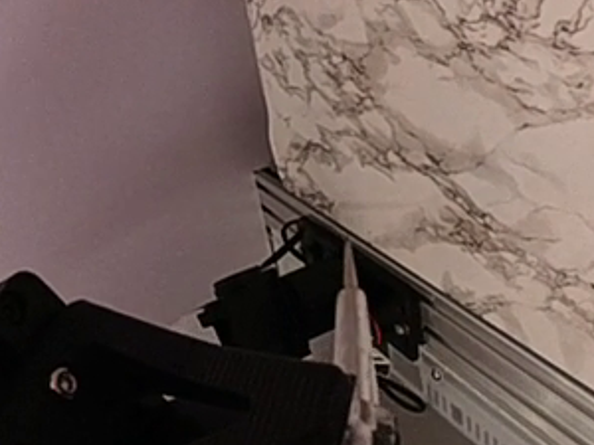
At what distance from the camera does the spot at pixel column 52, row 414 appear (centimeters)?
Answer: 12.9
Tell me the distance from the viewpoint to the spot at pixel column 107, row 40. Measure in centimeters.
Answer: 65.1
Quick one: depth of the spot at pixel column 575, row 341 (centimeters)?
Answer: 36.6
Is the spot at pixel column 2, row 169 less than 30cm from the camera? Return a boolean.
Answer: false
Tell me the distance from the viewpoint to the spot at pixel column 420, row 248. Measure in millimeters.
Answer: 495
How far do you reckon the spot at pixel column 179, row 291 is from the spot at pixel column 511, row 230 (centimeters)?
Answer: 47.9
